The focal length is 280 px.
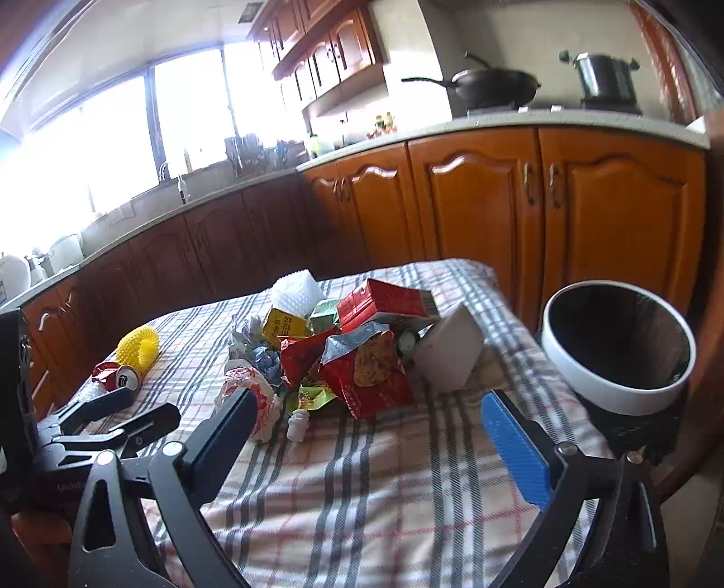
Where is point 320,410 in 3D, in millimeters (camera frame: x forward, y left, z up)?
(247, 44, -94)

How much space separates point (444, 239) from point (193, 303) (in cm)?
131.0

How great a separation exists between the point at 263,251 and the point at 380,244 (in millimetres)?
723

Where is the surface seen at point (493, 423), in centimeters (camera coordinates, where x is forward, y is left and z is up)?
(9.5, -5.0, -4.5)

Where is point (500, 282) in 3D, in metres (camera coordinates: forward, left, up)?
(0.792, -0.410, 0.087)

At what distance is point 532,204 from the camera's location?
1.933 ft

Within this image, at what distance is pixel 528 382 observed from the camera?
207mm

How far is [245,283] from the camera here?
4.876 ft

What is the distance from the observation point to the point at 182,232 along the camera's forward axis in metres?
1.196

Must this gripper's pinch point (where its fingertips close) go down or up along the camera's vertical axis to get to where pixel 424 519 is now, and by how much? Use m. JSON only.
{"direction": "down", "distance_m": 0.100}

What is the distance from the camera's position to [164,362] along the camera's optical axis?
379 millimetres

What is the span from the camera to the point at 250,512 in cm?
15.4

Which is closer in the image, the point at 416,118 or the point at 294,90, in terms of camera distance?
the point at 416,118

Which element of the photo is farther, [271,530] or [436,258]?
[436,258]

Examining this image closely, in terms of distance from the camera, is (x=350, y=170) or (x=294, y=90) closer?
(x=350, y=170)

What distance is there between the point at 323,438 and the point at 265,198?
1.504m

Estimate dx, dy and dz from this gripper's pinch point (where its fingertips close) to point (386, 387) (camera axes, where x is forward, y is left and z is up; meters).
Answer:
(0.085, -0.014, -0.025)

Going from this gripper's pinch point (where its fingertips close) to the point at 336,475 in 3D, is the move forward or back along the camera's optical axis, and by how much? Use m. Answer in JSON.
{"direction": "forward", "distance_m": 0.044}

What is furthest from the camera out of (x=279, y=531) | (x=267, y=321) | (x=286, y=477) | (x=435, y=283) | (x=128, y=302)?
(x=128, y=302)

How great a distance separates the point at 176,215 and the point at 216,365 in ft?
4.174

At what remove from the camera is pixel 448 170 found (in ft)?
2.449

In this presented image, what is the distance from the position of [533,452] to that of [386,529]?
0.128m

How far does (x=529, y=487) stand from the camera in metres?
0.062

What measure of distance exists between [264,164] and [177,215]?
75.5cm

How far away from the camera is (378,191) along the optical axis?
3.402 ft

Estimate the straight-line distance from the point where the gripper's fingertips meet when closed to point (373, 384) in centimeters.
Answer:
8.4

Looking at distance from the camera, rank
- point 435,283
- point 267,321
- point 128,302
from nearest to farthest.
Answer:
point 267,321
point 435,283
point 128,302
